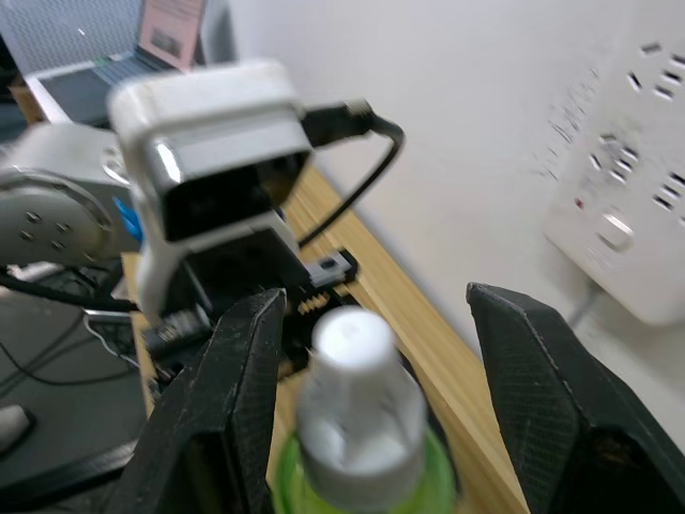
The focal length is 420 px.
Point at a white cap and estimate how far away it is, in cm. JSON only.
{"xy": [360, 406], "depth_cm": 8.1}
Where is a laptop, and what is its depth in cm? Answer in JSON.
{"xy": [167, 45], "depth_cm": 85.0}
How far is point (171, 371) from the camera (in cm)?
13.4
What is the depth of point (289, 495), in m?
0.103
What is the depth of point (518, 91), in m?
0.260
